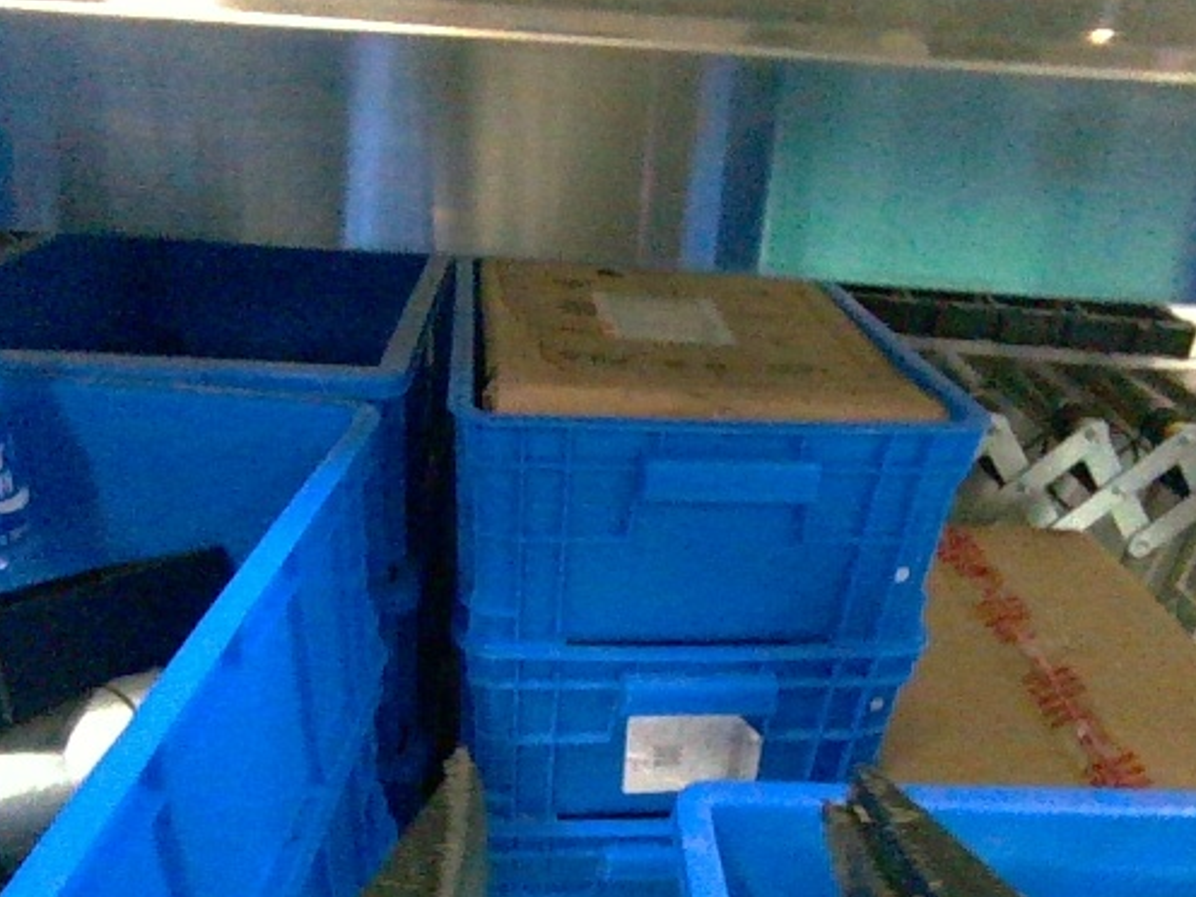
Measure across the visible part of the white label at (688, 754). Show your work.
True span: about 9.4 cm
Edge pixels: (625, 754), (758, 754)
Span in the image = 758 - 625 = 133 px
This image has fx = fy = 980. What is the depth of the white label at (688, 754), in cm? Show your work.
Distance = focal length * true span / span in the image = 980 * 9.4 / 133 = 69.3 cm
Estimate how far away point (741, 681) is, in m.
0.635
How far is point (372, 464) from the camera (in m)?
0.539
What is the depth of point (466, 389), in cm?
56.8
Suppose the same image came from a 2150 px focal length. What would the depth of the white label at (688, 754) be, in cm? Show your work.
Distance = focal length * true span / span in the image = 2150 * 9.4 / 133 = 152.0 cm
